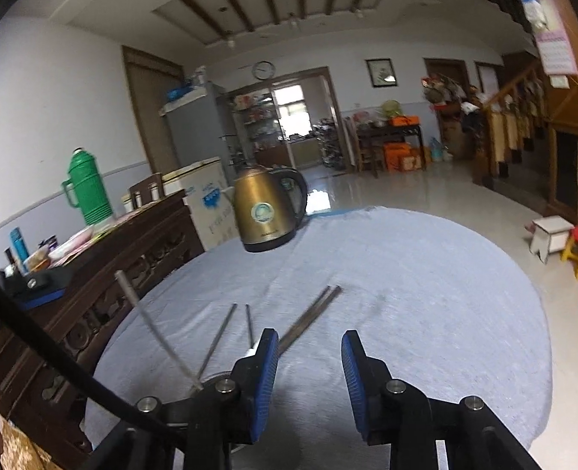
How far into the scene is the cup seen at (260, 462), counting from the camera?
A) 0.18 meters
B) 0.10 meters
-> A
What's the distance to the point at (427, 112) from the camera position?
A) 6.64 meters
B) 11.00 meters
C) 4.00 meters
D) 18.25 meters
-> C
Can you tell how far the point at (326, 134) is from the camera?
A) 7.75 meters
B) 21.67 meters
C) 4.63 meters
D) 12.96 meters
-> C
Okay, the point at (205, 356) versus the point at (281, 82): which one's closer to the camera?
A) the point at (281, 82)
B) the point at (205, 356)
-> B
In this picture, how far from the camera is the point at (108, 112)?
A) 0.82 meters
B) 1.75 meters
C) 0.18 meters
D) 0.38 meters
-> B
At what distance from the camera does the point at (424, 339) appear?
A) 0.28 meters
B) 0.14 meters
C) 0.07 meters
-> A
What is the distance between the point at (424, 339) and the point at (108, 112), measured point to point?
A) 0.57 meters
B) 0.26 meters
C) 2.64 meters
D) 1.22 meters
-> C
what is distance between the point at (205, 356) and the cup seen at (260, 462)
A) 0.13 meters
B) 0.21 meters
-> B
